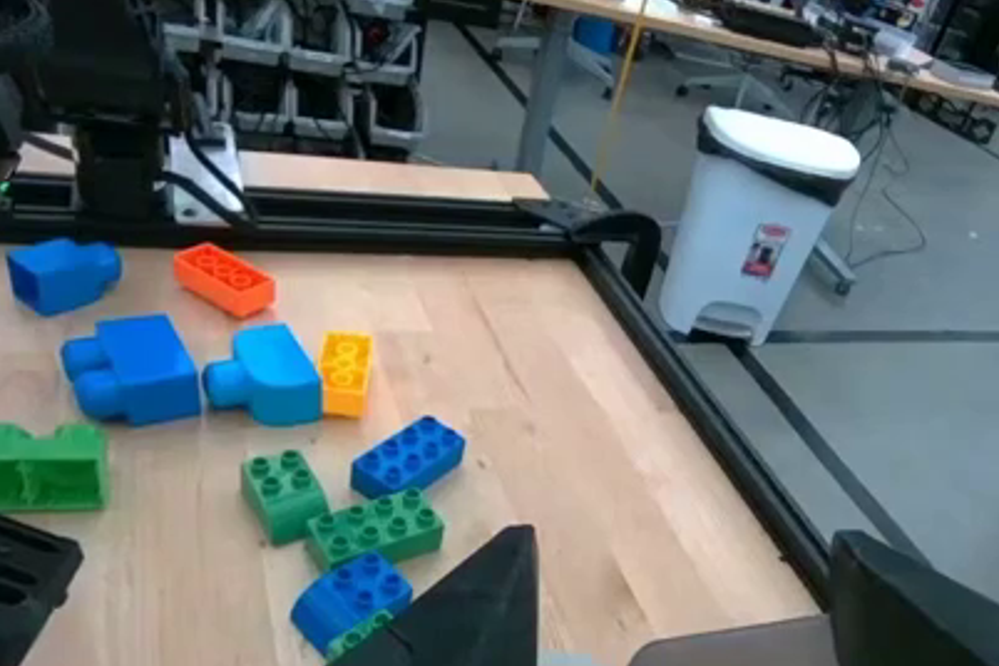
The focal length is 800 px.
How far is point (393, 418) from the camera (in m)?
0.51
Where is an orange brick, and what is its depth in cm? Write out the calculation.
Position in the image: (217, 274)
Edge pixels: (177, 253), (268, 304)
Span in pixels = √((268 − 177)² + (304 − 253)²) = 104 px
Real span ≈ 7.5 cm
Distance = focal length × real span ÷ span in pixels = 800 × 7.5 ÷ 104 = 57.7 cm
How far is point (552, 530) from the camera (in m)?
0.47
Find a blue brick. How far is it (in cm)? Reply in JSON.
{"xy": [127, 366], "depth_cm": 44.1}
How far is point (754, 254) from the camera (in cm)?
220.3
